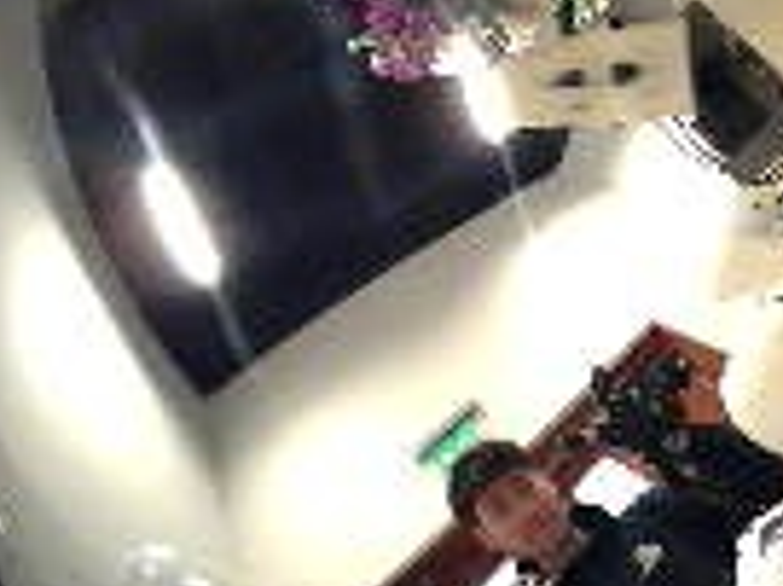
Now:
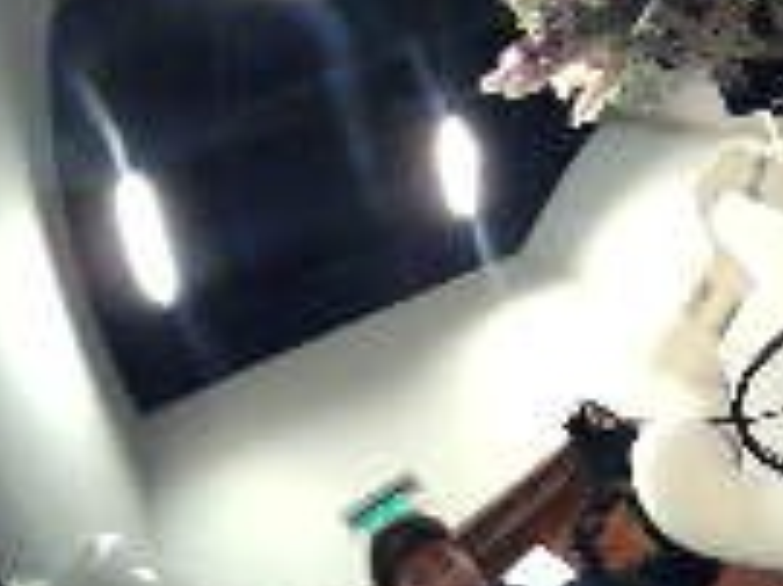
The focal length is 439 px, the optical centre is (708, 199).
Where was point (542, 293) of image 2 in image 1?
[579, 208]
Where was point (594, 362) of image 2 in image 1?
[643, 267]
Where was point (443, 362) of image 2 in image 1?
[492, 291]
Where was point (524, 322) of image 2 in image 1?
[565, 239]
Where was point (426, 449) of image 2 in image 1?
[485, 381]
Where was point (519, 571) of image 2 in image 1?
[590, 483]
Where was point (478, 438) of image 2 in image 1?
[536, 359]
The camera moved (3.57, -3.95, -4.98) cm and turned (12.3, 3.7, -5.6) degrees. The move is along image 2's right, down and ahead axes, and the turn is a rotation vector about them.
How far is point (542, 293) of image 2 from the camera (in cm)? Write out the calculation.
Same point in image 1: (579, 208)
Lens distortion: too large to triangulate
Estimated depth ≈ 259.7 cm
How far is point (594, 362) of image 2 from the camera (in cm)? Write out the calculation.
Same point in image 1: (643, 267)
Lens distortion: too large to triangulate
Estimated depth ≈ 212.4 cm
